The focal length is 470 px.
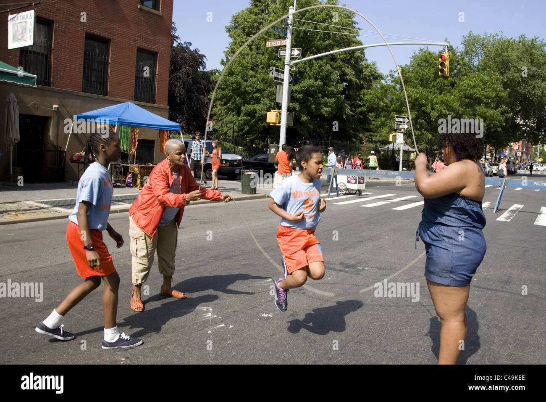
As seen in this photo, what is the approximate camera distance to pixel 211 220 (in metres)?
11.0

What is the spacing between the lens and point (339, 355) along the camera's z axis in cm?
387

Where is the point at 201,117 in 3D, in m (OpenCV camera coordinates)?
(-6.11, -7.07, 39.94)

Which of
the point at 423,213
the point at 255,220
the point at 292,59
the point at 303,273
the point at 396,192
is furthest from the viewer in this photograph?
the point at 292,59

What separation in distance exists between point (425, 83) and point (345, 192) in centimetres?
2449

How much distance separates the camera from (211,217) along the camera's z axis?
11.6 meters

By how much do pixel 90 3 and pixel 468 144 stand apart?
17561 millimetres

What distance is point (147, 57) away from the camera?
20094mm

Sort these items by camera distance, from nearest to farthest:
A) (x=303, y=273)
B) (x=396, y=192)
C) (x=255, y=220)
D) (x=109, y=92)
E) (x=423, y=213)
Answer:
(x=423, y=213), (x=303, y=273), (x=255, y=220), (x=109, y=92), (x=396, y=192)

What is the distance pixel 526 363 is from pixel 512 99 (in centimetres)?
5978

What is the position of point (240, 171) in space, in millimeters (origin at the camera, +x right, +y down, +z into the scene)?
(-1629, -1501, 23750)

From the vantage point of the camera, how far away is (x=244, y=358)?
374 cm

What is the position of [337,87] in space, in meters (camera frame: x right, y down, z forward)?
(4.76, -8.39, 34.59)

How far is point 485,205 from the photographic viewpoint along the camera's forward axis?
59.0 ft

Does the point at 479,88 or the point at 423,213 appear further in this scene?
the point at 479,88

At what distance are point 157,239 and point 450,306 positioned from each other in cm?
308

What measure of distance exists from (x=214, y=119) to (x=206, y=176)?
22.7 meters

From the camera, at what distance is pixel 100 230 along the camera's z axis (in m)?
3.80

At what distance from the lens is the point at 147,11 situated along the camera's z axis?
762 inches

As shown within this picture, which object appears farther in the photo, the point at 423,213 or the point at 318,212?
the point at 318,212

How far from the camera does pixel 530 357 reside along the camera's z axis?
157 inches

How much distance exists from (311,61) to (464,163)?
31986 mm

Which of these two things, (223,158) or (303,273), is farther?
(223,158)
